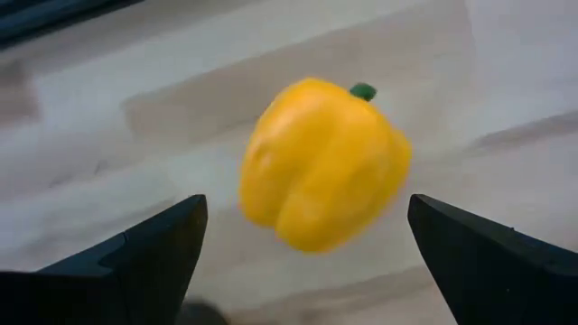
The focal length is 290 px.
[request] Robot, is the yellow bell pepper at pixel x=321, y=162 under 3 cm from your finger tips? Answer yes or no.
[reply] Yes
